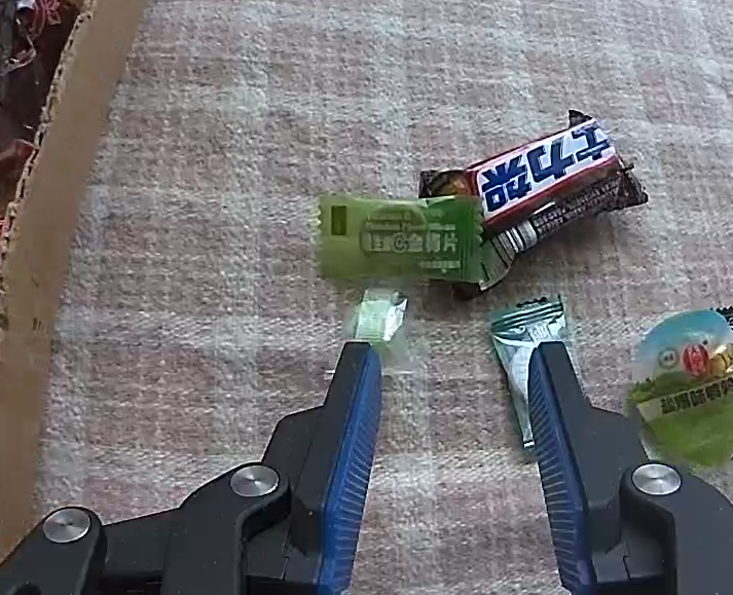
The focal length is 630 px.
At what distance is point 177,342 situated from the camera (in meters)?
0.176

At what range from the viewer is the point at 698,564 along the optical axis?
0.205 ft

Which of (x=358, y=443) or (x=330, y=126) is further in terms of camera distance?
(x=330, y=126)

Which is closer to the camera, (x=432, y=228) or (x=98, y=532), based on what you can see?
(x=98, y=532)

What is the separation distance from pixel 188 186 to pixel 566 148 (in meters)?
0.120

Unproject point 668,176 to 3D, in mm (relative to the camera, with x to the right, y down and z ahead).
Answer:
(115, -44, 219)

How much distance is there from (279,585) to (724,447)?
159 mm

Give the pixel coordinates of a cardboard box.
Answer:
(77,175)

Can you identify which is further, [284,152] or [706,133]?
[706,133]

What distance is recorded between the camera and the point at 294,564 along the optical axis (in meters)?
0.076

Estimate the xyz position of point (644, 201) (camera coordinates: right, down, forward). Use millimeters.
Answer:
(96, -32, 203)

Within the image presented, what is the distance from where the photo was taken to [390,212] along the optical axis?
0.181m

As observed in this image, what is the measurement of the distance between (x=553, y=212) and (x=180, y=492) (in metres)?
0.135

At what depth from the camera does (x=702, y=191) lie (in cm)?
21.9

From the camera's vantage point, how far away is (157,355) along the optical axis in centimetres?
17.4

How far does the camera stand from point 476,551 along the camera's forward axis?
0.168 metres

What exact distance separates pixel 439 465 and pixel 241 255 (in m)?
0.083

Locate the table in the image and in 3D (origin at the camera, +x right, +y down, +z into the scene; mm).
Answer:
(725, 72), at (163, -99, 242)

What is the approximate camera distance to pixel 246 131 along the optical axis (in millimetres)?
197
